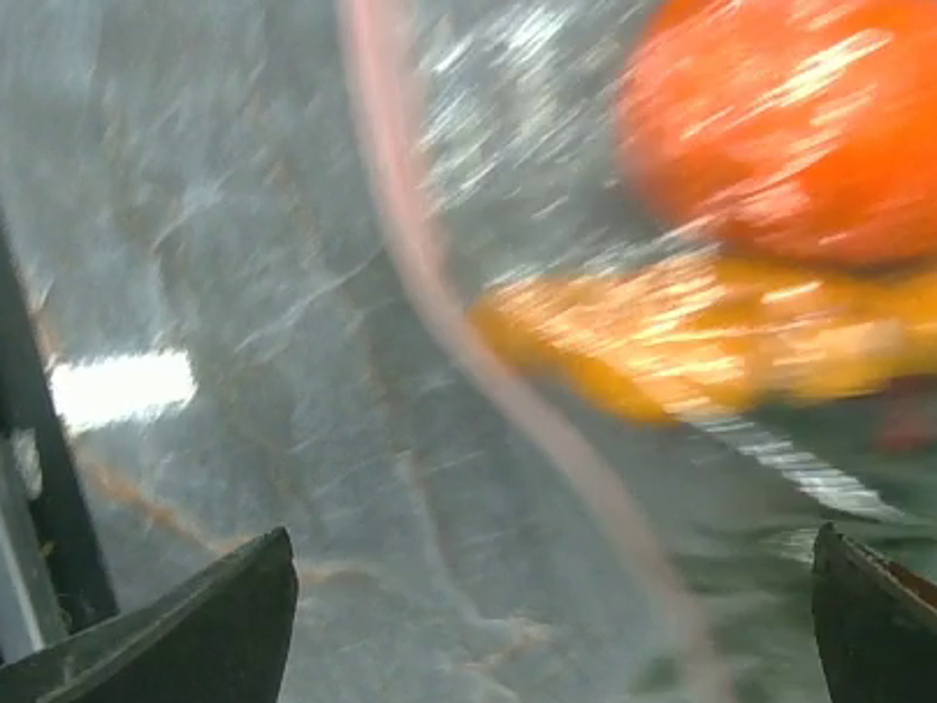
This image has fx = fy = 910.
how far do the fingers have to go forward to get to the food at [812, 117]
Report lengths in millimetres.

About 89 millimetres

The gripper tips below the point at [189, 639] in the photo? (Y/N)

N

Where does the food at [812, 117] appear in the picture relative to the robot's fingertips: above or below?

Above

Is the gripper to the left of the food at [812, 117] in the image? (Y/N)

Y

